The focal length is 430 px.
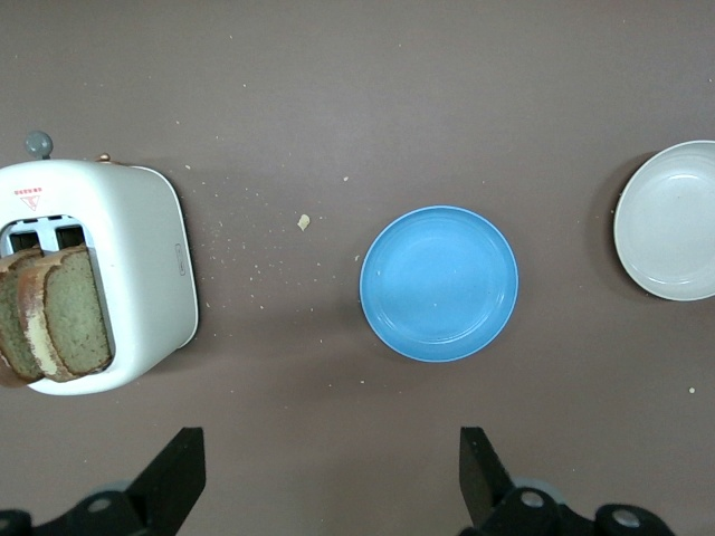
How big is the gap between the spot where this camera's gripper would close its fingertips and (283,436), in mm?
470

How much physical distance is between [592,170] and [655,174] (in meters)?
0.075

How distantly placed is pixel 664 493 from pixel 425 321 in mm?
437

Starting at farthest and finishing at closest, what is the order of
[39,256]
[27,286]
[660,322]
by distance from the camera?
[660,322] > [39,256] > [27,286]

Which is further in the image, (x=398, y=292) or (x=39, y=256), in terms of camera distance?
(x=398, y=292)

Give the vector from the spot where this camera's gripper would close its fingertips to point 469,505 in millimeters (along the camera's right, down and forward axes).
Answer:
(45, 11, -28)

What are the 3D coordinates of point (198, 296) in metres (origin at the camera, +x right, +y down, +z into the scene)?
(-0.212, 0.030, 0.561)

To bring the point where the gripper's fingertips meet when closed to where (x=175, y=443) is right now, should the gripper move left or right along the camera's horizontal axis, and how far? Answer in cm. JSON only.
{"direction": "left", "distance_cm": 4.8}

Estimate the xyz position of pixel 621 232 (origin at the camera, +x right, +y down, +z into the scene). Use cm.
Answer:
(32.8, -5.1, 54.1)

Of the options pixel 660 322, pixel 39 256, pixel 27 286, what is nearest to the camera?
pixel 27 286

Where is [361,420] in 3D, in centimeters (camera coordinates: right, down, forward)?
(0.0, 20.2, 59.2)

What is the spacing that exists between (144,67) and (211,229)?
20.8 centimetres

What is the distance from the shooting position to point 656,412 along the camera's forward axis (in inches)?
23.55

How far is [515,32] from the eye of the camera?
519 millimetres

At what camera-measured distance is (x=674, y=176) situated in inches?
21.20

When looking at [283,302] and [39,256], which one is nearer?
[39,256]

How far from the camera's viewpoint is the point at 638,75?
0.528 metres

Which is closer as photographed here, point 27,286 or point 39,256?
point 27,286

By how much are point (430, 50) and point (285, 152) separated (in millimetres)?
215

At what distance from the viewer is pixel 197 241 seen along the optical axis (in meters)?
0.550

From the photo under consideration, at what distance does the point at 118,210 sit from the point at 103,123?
0.650ft

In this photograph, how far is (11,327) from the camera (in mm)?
347

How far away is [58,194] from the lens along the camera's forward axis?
38.2 centimetres

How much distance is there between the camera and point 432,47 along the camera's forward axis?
52.0 centimetres

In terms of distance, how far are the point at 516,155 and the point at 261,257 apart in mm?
347

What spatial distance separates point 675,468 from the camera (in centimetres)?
61.2

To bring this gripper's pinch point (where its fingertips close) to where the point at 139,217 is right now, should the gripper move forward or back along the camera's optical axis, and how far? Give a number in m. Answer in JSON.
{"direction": "forward", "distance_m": 0.265}
